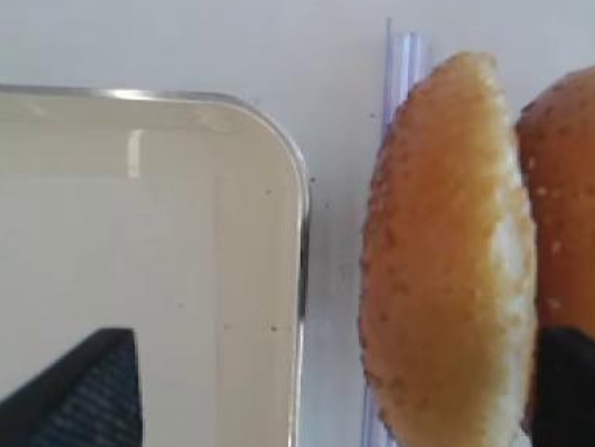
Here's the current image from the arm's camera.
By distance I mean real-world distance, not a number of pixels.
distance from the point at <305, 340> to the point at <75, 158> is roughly 9.3 centimeters
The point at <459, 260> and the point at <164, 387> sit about 14.4 centimeters from each other.
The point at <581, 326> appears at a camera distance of 13.8 centimeters.
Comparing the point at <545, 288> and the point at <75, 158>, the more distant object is the point at <75, 158>.
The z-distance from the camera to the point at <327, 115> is 23.1 centimeters.
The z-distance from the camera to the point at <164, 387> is 24.5 centimeters.
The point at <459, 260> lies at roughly 12.8 centimeters from the camera.
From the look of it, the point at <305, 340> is 23.8 centimeters from the camera.
